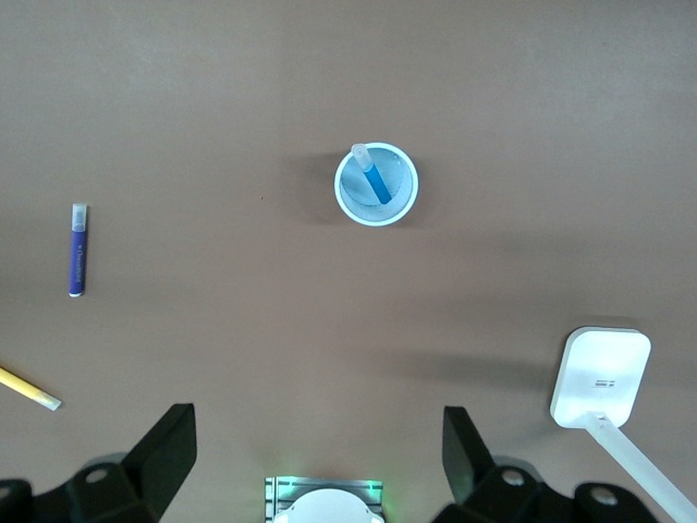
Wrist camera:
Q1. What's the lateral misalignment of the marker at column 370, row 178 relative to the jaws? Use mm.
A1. The left/right gap between the gripper fingers and the marker at column 370, row 178 measures 36 mm to the right.

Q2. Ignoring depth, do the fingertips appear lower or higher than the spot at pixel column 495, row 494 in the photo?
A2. In the photo, the fingertips appear higher than the spot at pixel column 495, row 494.

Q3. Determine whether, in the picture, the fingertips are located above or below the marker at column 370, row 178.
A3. The fingertips appear below the marker at column 370, row 178 in the picture.

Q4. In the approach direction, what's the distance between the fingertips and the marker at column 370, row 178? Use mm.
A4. The approach-axis offset between the TCP and the marker at column 370, row 178 is 327 mm.

